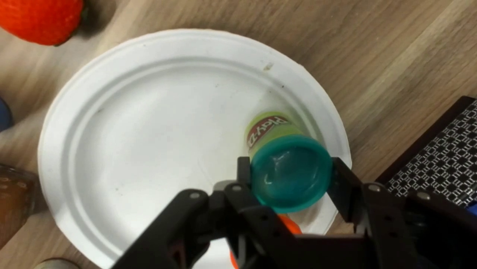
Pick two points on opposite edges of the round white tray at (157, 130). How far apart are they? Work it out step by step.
True size ≈ 19.3 cm
Edges: (41, 186), (310, 74)
Size in the image = √((310 − 41)² + (186 − 74)²) = 291 px
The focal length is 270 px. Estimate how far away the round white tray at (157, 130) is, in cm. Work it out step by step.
Distance = focal length × true size ÷ size in the image = 270 × 19.3 ÷ 291 = 17.9 cm
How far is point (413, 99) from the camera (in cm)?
20.4
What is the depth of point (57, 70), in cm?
17.7
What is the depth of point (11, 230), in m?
0.186
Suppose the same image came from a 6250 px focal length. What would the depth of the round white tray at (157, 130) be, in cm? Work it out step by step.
Distance = focal length × true size ÷ size in the image = 6250 × 19.3 ÷ 291 = 414.5 cm
